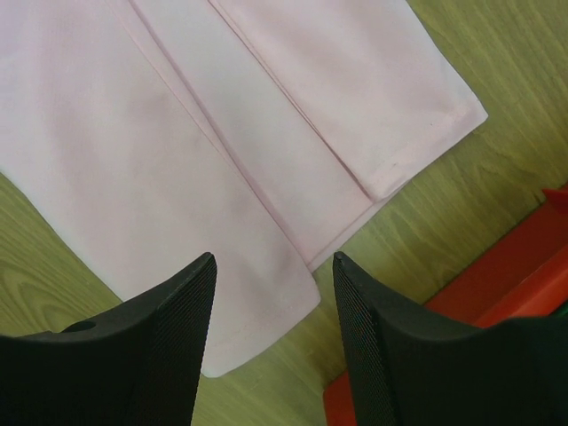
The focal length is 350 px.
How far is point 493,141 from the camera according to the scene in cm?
22.4

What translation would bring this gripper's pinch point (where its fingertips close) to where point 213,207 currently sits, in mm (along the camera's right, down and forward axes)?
(-39, -24, 67)

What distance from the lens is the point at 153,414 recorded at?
0.082 metres

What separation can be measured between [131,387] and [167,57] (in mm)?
183

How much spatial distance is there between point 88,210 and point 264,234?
0.108 metres

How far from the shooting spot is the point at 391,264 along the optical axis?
0.769 ft

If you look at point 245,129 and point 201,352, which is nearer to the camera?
point 201,352

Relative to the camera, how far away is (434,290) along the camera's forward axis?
24.0 cm

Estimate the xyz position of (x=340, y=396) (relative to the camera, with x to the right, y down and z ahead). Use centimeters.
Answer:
(3.5, 11.9, 22.6)

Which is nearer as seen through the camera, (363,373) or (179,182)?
(363,373)

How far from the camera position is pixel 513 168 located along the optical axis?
9.00 inches

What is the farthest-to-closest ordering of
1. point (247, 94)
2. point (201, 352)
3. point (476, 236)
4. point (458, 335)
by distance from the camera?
point (476, 236) > point (247, 94) > point (201, 352) > point (458, 335)

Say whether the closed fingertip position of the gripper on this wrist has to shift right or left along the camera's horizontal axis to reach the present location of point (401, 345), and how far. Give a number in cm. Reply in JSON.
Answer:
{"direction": "right", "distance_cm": 2.7}

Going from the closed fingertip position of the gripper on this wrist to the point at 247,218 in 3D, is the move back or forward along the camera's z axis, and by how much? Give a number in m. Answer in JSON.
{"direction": "forward", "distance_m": 0.070}

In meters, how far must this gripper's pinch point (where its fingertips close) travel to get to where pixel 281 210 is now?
0.075

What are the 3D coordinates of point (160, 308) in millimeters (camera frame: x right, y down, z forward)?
(-32, 24, 89)

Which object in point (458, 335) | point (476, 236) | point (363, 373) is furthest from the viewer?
point (476, 236)

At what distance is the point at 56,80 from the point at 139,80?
46 mm

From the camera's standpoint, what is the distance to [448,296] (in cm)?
22.6

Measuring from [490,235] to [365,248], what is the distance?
8.8cm

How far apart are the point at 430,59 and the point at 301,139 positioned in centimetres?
9.2

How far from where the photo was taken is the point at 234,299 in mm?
224

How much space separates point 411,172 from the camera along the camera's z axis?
0.211m

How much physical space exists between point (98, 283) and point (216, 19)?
0.177 metres

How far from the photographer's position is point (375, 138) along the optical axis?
0.703 feet

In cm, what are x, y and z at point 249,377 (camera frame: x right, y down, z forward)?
(-2.6, 11.4, 24.2)

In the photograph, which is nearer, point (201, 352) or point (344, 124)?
point (201, 352)
